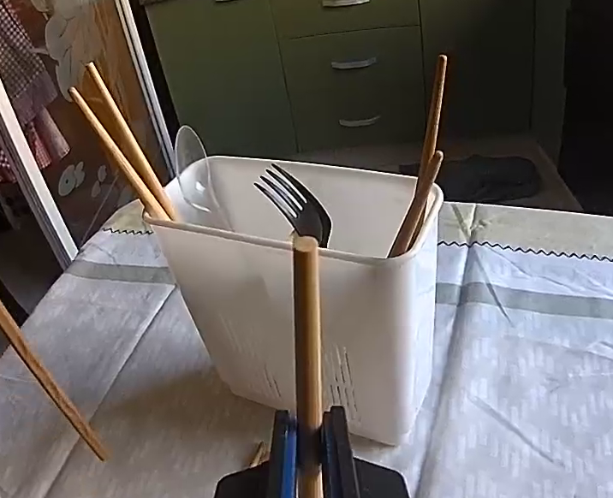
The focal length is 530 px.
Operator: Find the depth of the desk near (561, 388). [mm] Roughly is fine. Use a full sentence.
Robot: As far as I can tell, the desk near (561, 388) is 319 mm from the camera.
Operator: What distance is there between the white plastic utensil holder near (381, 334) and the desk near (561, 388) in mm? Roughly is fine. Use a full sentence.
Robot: The white plastic utensil holder near (381, 334) and the desk near (561, 388) sit about 169 mm from each other.
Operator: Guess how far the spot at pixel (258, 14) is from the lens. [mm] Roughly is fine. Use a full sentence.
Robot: The distance from the camera to the spot at pixel (258, 14) is 1587 mm.
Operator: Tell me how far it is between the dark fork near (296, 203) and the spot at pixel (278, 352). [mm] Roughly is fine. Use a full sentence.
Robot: Taking depth into account, the dark fork near (296, 203) and the spot at pixel (278, 352) are 82 mm apart.
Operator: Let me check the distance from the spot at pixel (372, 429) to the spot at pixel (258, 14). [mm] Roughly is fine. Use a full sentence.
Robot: distance from the spot at pixel (372, 429) to the spot at pixel (258, 14) is roughly 1562 mm
